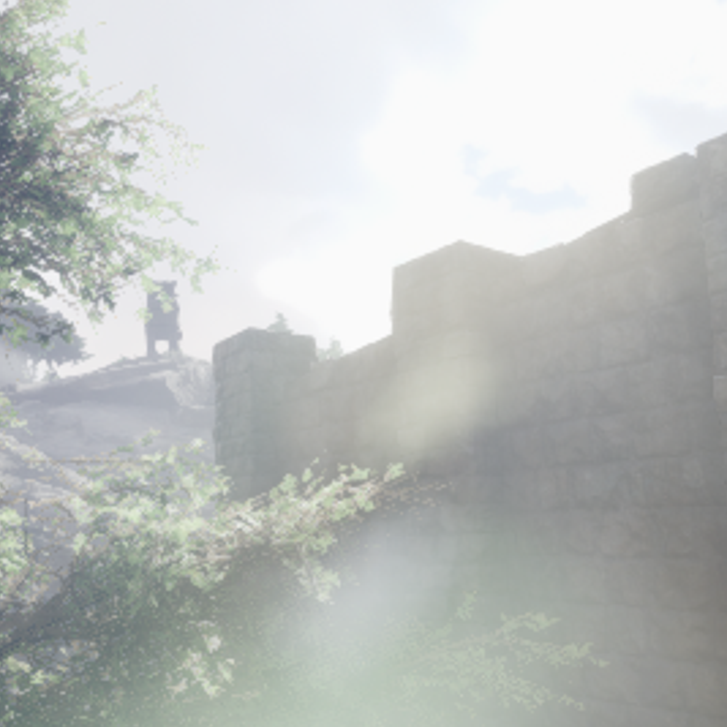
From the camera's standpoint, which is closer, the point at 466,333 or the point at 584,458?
the point at 584,458

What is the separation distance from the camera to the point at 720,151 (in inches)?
300

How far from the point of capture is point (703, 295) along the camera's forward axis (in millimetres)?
7981

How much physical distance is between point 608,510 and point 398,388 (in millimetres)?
3252

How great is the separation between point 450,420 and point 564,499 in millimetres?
1675

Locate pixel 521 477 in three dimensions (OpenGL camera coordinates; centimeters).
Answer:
(177, -130, -950)

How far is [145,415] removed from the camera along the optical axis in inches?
3045

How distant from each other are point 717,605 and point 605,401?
90.2 inches

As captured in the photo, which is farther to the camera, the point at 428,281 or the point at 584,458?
the point at 428,281

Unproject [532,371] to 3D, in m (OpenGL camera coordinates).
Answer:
(1.88, -0.14, -9.56)

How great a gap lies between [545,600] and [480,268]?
3867 mm

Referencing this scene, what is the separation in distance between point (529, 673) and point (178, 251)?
20.8 ft

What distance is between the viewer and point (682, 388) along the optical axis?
26.3 feet

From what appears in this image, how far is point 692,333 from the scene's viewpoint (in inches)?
316

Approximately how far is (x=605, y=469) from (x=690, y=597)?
1535mm

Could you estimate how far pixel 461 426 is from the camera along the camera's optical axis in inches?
385

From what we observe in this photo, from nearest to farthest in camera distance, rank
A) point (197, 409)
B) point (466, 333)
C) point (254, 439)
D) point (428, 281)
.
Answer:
point (466, 333)
point (428, 281)
point (254, 439)
point (197, 409)

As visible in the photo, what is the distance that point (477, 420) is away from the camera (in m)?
9.72

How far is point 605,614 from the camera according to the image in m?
8.35

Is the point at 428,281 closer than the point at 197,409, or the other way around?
the point at 428,281

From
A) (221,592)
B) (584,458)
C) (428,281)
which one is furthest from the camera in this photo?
(428,281)

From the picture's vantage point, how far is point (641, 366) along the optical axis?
8.42 meters

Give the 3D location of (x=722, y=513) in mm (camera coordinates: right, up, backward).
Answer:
(3217, -1354, -7509)
